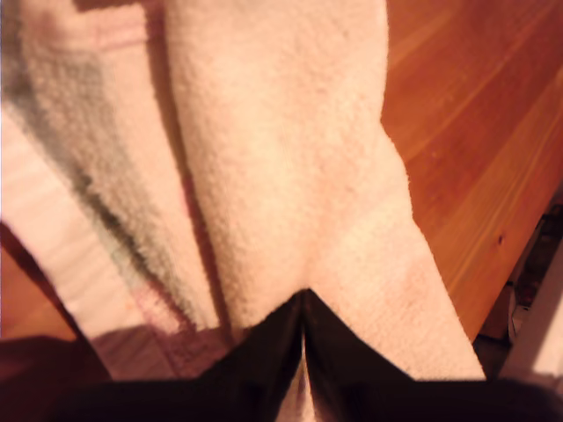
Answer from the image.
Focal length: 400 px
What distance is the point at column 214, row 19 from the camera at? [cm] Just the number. 10
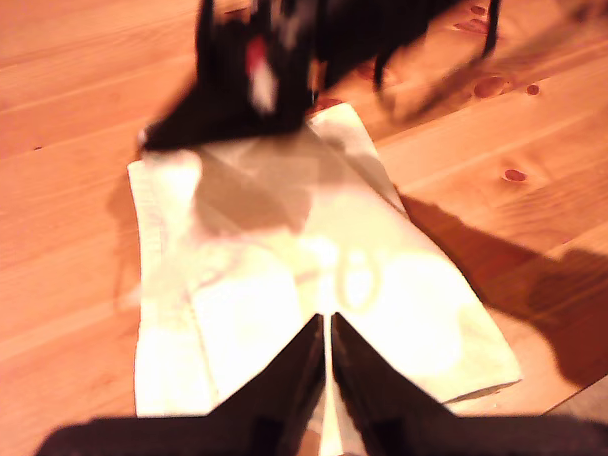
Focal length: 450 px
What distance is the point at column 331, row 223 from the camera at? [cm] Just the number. 31
